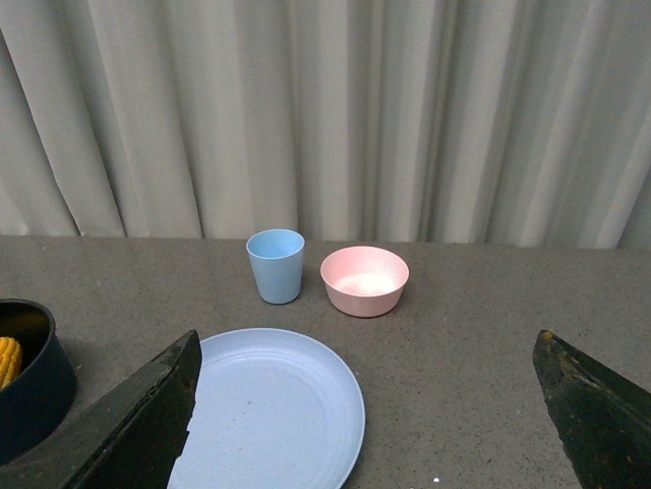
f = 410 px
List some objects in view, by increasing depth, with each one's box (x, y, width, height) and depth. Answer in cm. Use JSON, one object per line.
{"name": "black pot", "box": [0, 300, 76, 165], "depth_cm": 36.7}
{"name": "white plate", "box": [168, 328, 197, 161], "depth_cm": 39.8}
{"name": "yellow corn", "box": [0, 337, 22, 52], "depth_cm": 43.3}
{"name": "blue cup", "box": [246, 229, 59, 76], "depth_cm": 57.2}
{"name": "pink bowl", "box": [320, 246, 89, 71], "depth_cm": 59.5}
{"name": "gray curtain", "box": [0, 0, 651, 249], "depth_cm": 63.3}

